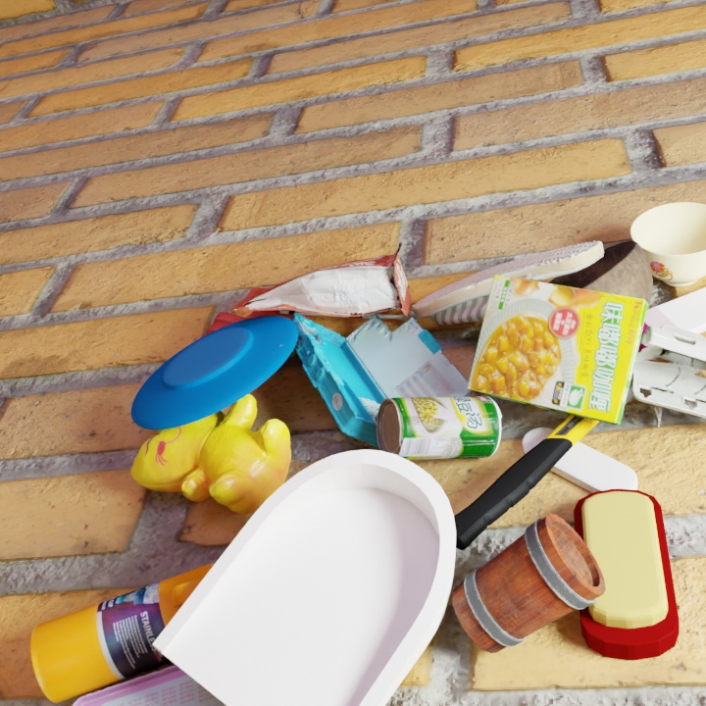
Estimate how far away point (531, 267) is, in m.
1.083
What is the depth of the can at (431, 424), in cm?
95.8
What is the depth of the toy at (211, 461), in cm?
102.0
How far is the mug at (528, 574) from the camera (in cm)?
79.7
